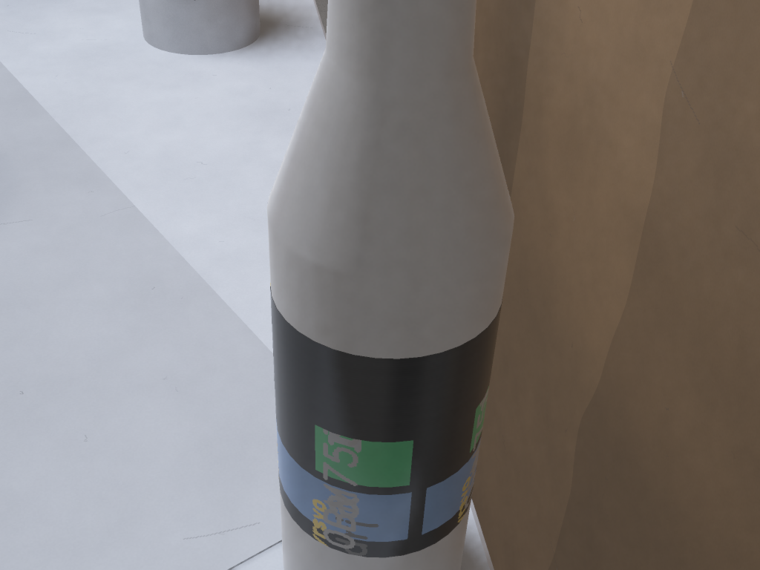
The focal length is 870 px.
The surface at 428,469 or the surface at 462,183, which one's closer?
Weighing the surface at 462,183 against the surface at 428,469 for camera distance, the nearer is the surface at 462,183.
Give me the range from the camera to the surface at 398,493.
Seen from the camera, the surface at 398,493 lies at a depth of 23.2 centimetres.
The surface at 571,520 — depth?
The depth of the surface at 571,520 is 59.2 centimetres.
Which of the surface at 365,309 or the surface at 274,27 is the shorter distance from the camera?
Out of the surface at 365,309 and the surface at 274,27, closest to the camera is the surface at 365,309.
Estimate how far the surface at 398,493 lies from the surface at 462,183 in the physical scene.
A string stretched from the surface at 462,183 to the surface at 398,493 would measure 9.0 centimetres.
Report the point-to-point distance between the surface at 571,520 and the surface at 159,30.
The distance separating the surface at 571,520 and the surface at 159,30 is roughly 45.0 centimetres.
Measure the surface at 365,309 to the surface at 428,469, straight line.
The distance of the surface at 365,309 from the surface at 428,469 is about 5.7 centimetres.
How far does the camera sit from the surface at 159,30?
In this image, the depth of the surface at 159,30 is roughly 63.0 centimetres.
